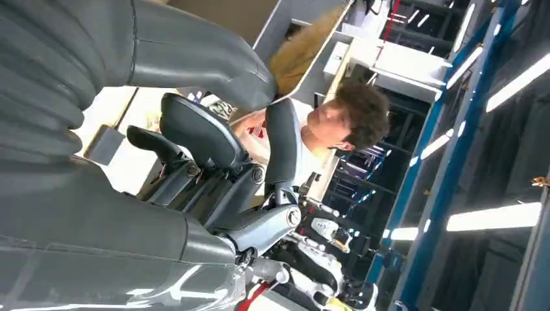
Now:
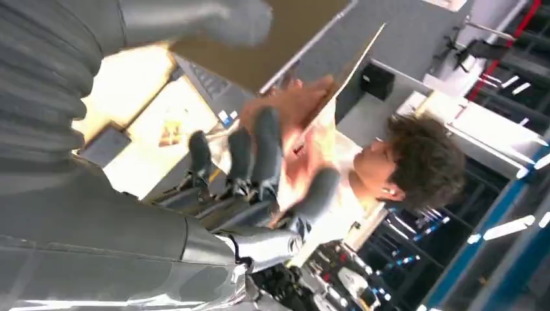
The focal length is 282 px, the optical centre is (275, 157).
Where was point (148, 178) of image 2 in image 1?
[142, 168]
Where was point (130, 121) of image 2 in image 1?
[120, 118]
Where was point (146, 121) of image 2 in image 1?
[132, 115]
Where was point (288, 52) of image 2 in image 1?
[256, 29]
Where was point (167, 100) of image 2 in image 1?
[145, 93]
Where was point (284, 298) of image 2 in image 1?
[273, 254]
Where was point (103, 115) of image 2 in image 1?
[98, 118]
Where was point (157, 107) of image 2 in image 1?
[139, 101]
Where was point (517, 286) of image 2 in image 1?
[452, 188]
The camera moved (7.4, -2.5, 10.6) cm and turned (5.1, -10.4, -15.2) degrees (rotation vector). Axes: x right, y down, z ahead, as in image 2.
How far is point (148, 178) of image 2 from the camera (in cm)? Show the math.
Match in image 1: (142, 168)
Lens distortion: small
Corrected for the turn = (142, 168) rotated by (-5.1, 10.4, 15.2) degrees = (198, 165)
Shift in x = 198 - 148 = 50 px
Pixels from centre = 198 - 275 = -77 px
Depth = (focal length * move right - pixels from centre * move ahead) / shift = (282 * 7.4 - (-77) * 10.6) / 50 = (2086.8 - (-816.2)) / 50 = 2903 / 50 = 58.1 cm
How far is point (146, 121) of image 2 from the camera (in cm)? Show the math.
Match in image 1: (132, 115)
Lens distortion: small
Corrected for the turn = (132, 115) rotated by (-5.1, 10.4, 15.2) degrees = (204, 115)
Shift in x = 204 - 146 = 58 px
Pixels from centre = 204 - 275 = -71 px
Depth = (focal length * move right - pixels from centre * move ahead) / shift = (282 * 7.4 - (-71) * 10.6) / 58 = (2086.8 - (-752.6)) / 58 = 2839.4 / 58 = 49.0 cm
